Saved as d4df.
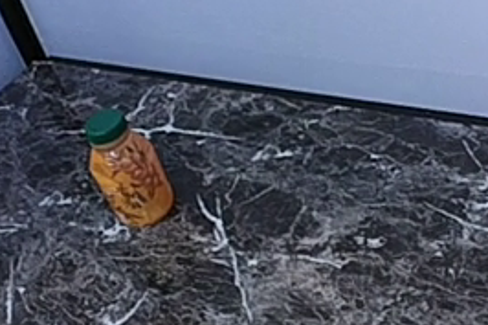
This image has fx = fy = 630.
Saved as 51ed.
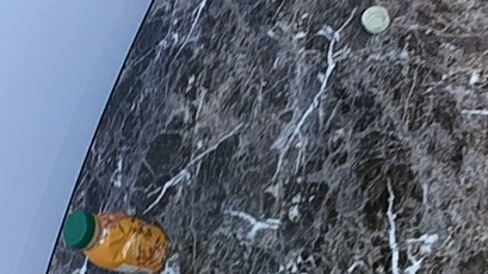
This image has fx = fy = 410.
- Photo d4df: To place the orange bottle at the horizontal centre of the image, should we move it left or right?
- Right
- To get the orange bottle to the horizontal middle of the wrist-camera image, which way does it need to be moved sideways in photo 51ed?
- Right
